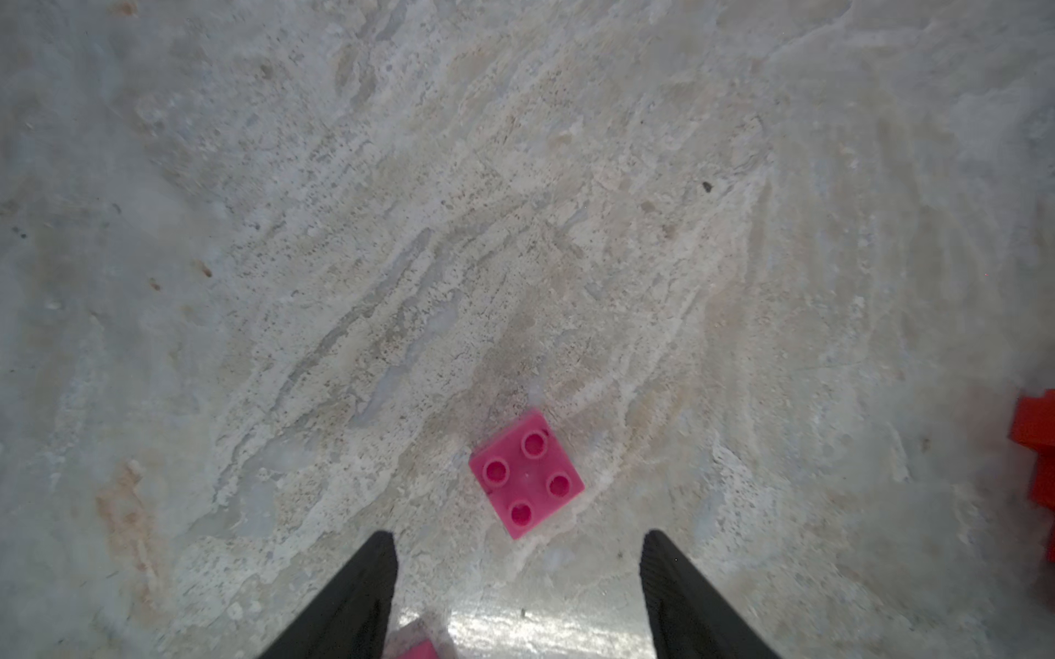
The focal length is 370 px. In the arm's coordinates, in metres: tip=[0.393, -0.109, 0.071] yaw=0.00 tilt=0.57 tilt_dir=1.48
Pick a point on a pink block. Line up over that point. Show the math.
Pink block: pixel (529, 479)
Going straight down, the gripper lands at: (514, 497)
Gap right in the image ≈ 0.005 m
Gap up in the image ≈ 0.006 m
Image right, in the arm's axes = (cos(yaw), sin(yaw)) = (cos(0.00), sin(0.00)) = (1.000, 0.000)
Image up, in the arm's axes = (-sin(yaw), cos(yaw)) = (0.000, 1.000)
Move = gap right × image right + gap up × image up = 0.005 × (1.000, 0.000) + 0.006 × (0.000, 1.000) = (0.005, 0.006) m
Goal = tip + move = (0.393, -0.109) + (0.005, 0.006) = (0.398, -0.103) m
Length of the move = √(0.005² + 0.006²) = 0.008 m
Lined up to begin with (within 0.02 m)? 0.008 < 0.02, so yes
